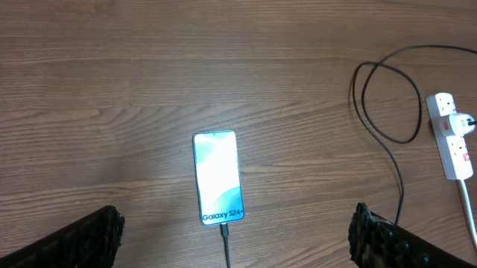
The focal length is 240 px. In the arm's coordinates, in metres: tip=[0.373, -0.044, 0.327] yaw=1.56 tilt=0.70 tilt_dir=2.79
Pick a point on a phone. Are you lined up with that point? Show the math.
Phone: at (216, 155)
Going straight down, the gripper lands at: (184, 190)
Error right in the image ≈ 0.051 m
Error up in the image ≈ 0.060 m
Image right, in the arm's axes = (cos(yaw), sin(yaw)) = (cos(1.56), sin(1.56)) = (0.011, 1.000)
Image up, in the arm's axes = (-sin(yaw), cos(yaw)) = (-1.000, 0.011)
Move = error right * image right + error up * image up = 0.051 * (0.011, 1.000) + 0.060 * (-1.000, 0.011) = (-0.059, 0.052) m
Goal = tip + move = (0.373, -0.044) + (-0.059, 0.052) = (0.314, 0.008) m
Length of the move = sqrt((-0.059)^2 + 0.052^2) = 0.079 m
Lined up (within 0.02 m)? 0.079 >= 0.02, so no
